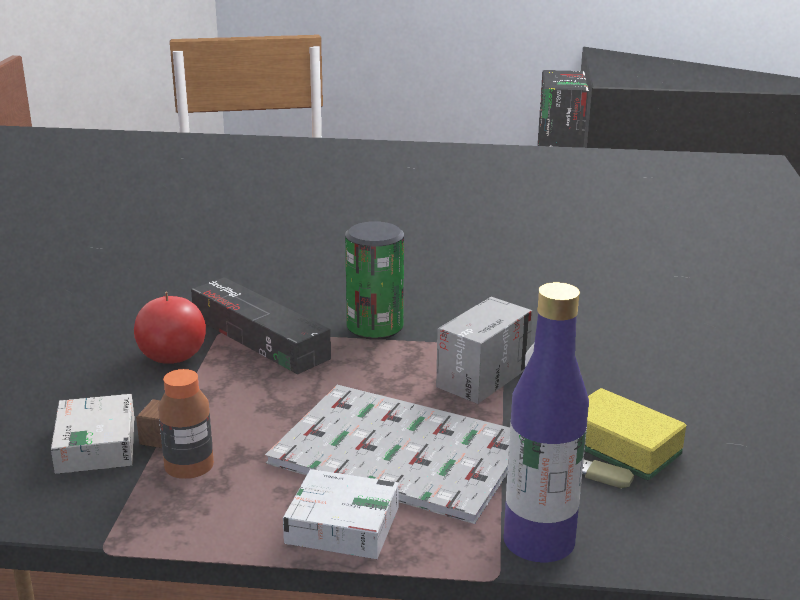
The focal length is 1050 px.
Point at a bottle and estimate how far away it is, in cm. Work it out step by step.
Location: (185, 426)
Opposite edges: (179, 370), (190, 477)
Size in the image = sqrt((190 - 179)^2 + (477 - 370)^2) = 108 px
Physical size: about 9.9 cm
Depth = focal length * physical size / size in the image = 1050 * 9.9 / 108 = 96.2 cm
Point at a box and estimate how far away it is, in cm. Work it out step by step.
Location: (93, 434)
Opposite edges: (53, 437), (133, 430)
Size in the image = sqrt((133 - 53)^2 + (437 - 430)^2) = 80 px
Physical size: about 7.2 cm
Depth = focal length * physical size / size in the image = 1050 * 7.2 / 80 = 94.5 cm
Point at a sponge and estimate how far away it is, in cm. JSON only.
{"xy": [632, 434], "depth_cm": 96.9}
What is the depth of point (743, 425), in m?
1.048
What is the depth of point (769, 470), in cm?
97.8
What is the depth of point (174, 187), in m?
1.662
